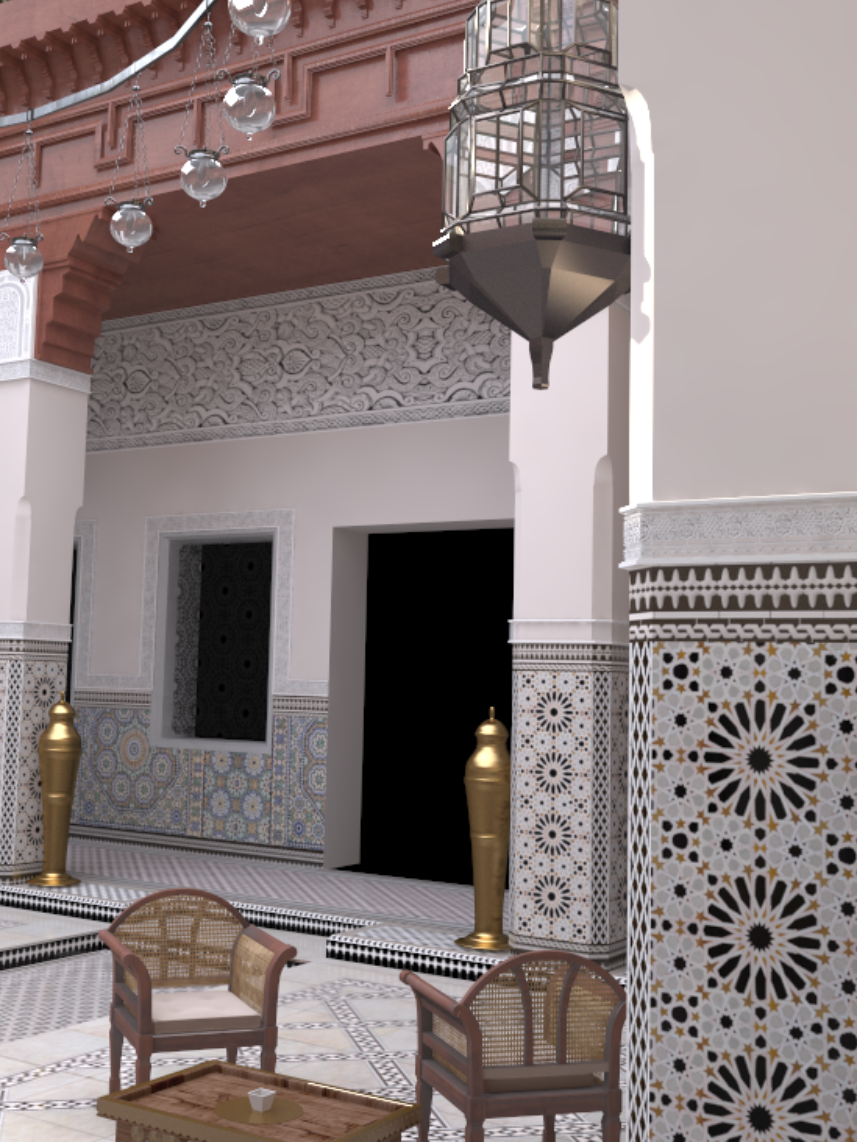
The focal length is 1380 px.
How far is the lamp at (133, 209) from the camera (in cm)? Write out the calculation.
Edges: (132, 77), (132, 252)
Physical span: about 33.1 cm
Span in the image = 252 - 77 = 175 px
Distance = focal length * physical span / span in the image = 1380 * 33.1 / 175 = 261.0 cm
